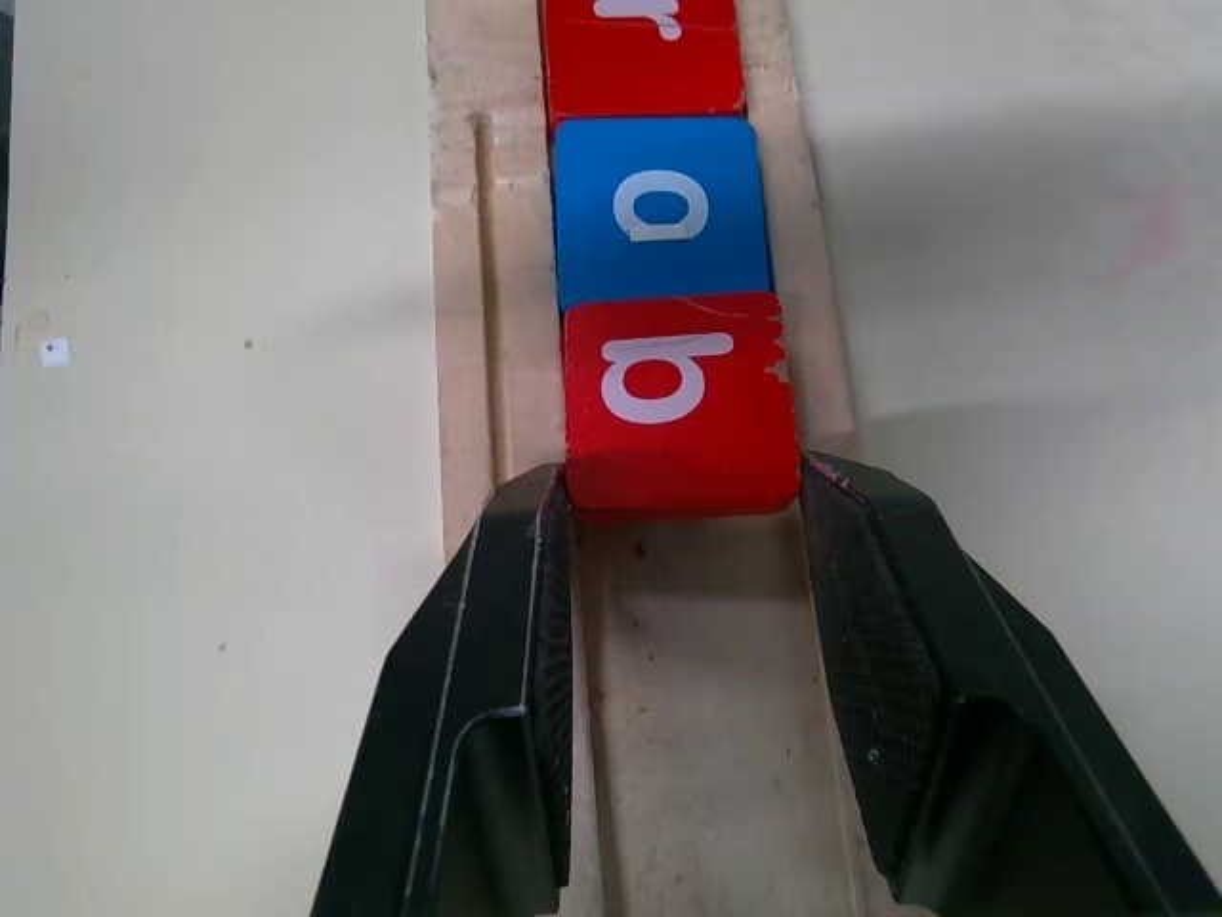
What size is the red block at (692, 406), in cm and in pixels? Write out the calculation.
Physical size ≈ 2.9 cm
Endpoints: (567, 415), (790, 400)
Size in the image = sqrt((790 - 567)^2 + (415 - 400)^2) = 224 px
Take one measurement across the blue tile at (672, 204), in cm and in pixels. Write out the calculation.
Physical size ≈ 3.3 cm
Endpoints: (556, 216), (760, 196)
Size in the image = sqrt((760 - 556)^2 + (216 - 196)^2) = 205 px
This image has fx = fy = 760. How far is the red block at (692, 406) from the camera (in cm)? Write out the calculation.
Distance from the camera = focal length * physical size / size in the image = 760 * 2.9 / 224 = 9.8 cm
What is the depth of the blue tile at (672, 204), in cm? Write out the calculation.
Distance from the camera = focal length * physical size / size in the image = 760 * 3.3 / 205 = 12.2 cm
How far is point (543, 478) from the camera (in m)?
0.092
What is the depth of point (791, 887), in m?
0.101
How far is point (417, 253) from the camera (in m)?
0.131
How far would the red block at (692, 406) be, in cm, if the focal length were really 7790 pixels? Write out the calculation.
Distance from the camera = focal length * physical size / size in the image = 7790 * 2.9 / 224 = 100.9 cm
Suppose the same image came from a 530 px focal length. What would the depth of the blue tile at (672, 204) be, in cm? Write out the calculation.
Distance from the camera = focal length * physical size / size in the image = 530 * 3.3 / 205 = 8.5 cm
